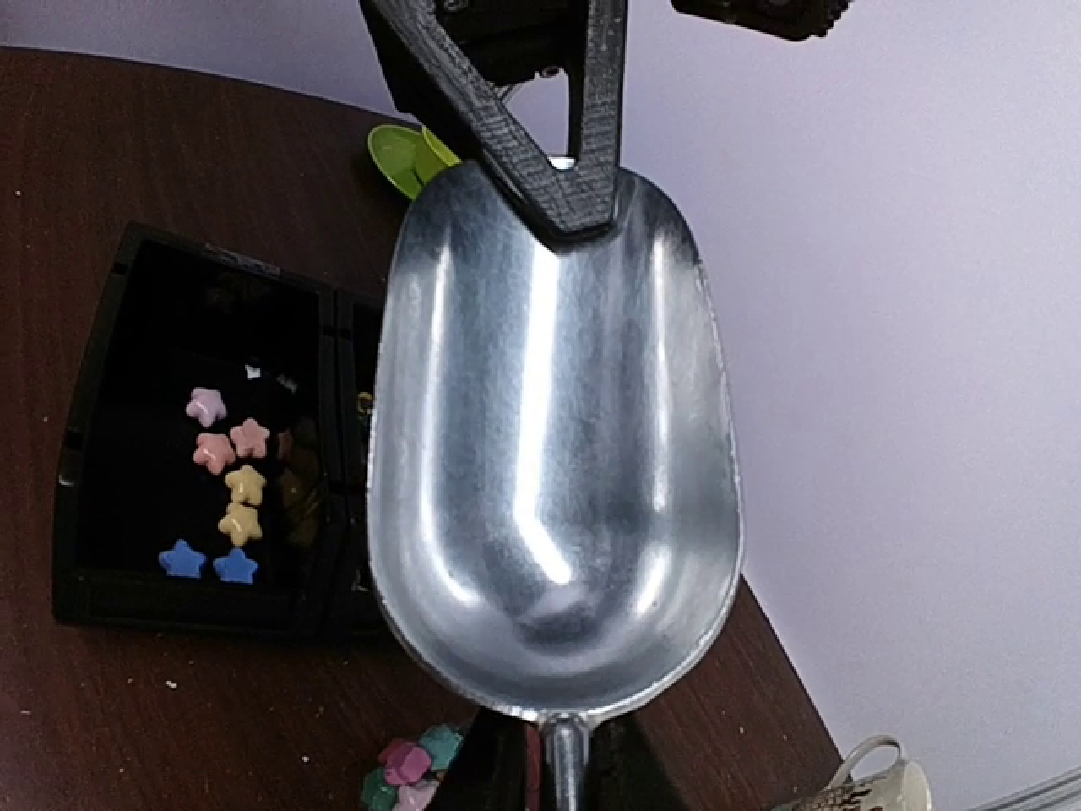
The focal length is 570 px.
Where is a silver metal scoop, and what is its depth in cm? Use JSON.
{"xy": [558, 524], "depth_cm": 10.6}
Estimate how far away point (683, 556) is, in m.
0.094
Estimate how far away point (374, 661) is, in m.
0.277
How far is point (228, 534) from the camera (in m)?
0.250
